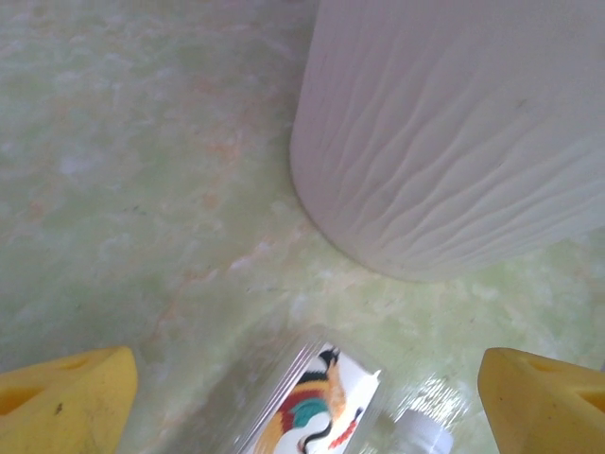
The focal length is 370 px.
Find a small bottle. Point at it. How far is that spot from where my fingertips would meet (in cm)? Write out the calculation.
Where the fingertips would meet: at (306, 342), depth ≈ 9.5 cm
Small bottle: at (419, 434), depth ≈ 21.9 cm
Ahead = object depth − fingertip depth = 21.9 − 9.5 = 12.4 cm
Right of the fingertips ≈ 6.8 cm
Down from the fingertips ≈ 9.4 cm
Straight-line distance = √(ahead² + right² + down²) = √(12.4² + 6.8² + 9.4²) = 17.0 cm
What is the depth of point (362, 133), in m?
0.195
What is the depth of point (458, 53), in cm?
13.0
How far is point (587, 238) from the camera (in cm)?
37.1
